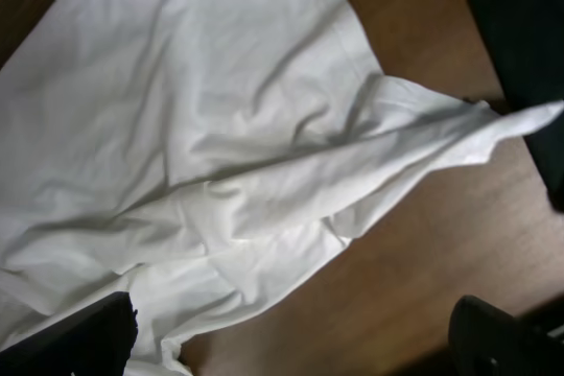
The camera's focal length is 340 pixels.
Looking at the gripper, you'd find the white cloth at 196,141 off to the left in this shot.
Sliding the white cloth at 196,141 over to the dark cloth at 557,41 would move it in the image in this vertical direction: up.
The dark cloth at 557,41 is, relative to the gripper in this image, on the right.
